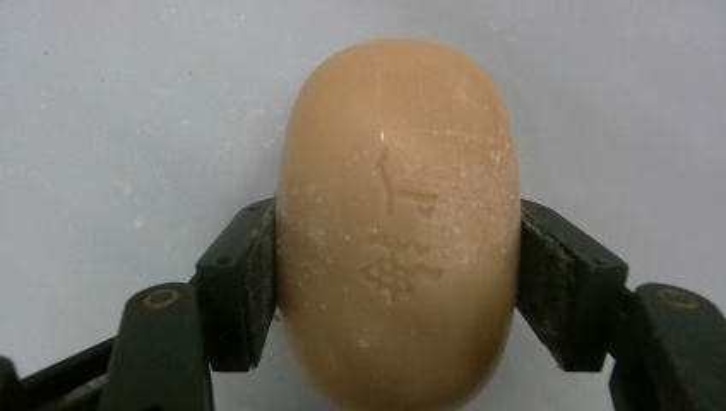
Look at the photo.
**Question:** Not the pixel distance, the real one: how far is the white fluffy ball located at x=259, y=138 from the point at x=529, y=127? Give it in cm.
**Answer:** not in the image

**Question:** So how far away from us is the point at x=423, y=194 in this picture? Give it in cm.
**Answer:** 7.2

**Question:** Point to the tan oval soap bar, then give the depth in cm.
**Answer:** x=398, y=225, 7.2 cm

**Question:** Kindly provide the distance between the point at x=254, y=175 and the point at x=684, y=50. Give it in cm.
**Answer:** 13.8

